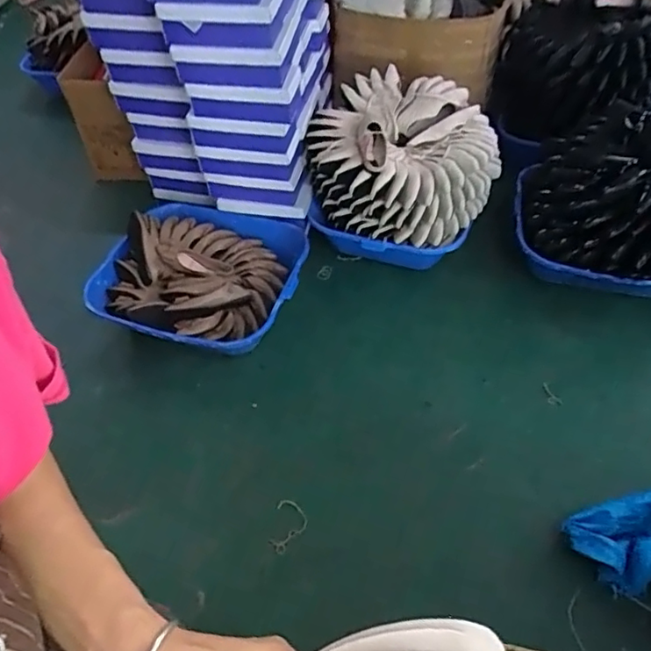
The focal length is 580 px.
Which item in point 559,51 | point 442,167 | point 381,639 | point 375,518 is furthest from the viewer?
point 559,51

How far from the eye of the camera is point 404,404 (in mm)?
1653

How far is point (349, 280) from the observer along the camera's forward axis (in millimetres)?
2009

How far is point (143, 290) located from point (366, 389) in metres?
0.744

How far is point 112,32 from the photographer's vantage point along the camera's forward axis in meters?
1.738

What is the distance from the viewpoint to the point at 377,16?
2.114 meters

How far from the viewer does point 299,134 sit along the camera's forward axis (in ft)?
5.991

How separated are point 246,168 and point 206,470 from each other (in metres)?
0.946

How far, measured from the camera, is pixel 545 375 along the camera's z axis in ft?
5.320

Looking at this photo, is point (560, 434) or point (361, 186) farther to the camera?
point (361, 186)

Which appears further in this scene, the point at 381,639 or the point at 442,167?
the point at 442,167

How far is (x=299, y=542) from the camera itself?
1374mm

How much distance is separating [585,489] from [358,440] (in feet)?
1.861

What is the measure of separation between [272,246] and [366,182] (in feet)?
1.350

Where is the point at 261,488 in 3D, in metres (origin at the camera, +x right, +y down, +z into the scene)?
(-0.163, 0.411, 1.465)

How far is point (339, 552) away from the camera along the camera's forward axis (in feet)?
4.467

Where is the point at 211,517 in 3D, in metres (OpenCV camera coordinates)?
(-0.277, 0.467, 1.417)

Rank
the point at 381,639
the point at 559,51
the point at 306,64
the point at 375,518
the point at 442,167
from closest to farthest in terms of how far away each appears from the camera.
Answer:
the point at 381,639 < the point at 375,518 < the point at 442,167 < the point at 559,51 < the point at 306,64

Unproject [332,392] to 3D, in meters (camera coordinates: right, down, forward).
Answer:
(0.022, 0.200, 1.724)

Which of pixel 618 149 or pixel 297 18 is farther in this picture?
pixel 297 18

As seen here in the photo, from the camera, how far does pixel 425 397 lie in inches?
65.15

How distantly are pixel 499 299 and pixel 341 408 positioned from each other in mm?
612

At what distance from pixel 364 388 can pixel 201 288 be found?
568 millimetres
